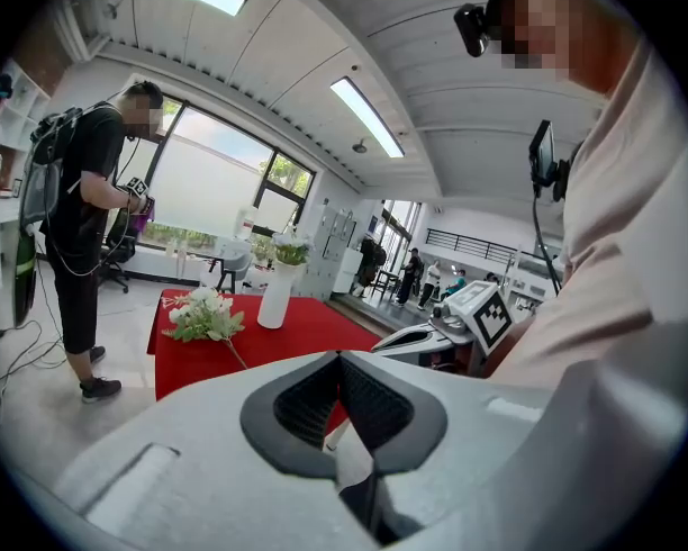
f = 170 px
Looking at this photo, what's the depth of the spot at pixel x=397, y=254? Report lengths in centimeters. 530.9 centimeters.
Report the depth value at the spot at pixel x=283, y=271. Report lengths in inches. 21.7 inches.
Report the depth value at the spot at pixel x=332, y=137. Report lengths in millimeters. 2303 millimeters.
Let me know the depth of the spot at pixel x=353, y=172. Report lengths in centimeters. 333.4 centimeters.
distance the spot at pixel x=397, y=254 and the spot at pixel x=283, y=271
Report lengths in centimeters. 517.0 centimeters.
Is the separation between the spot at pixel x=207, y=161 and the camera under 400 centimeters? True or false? True.
